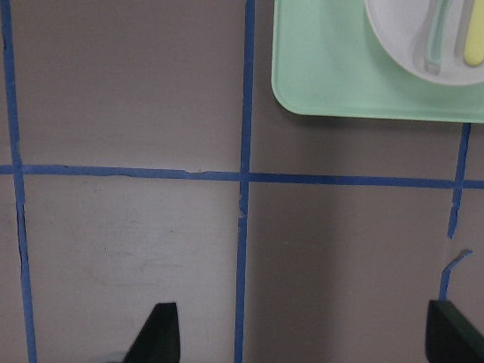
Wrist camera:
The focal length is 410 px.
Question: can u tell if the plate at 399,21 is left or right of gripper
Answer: right

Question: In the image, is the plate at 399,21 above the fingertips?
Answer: yes

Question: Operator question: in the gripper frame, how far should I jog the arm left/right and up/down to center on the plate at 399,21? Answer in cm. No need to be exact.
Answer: right: 11 and up: 17

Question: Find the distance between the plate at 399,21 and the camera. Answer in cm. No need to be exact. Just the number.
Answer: 42

